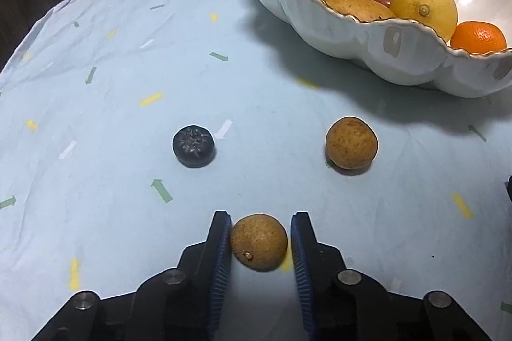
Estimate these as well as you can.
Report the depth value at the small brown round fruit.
roughly 0.11 m
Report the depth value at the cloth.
roughly 0.19 m
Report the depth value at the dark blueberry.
roughly 0.14 m
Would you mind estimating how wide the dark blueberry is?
roughly 0.02 m
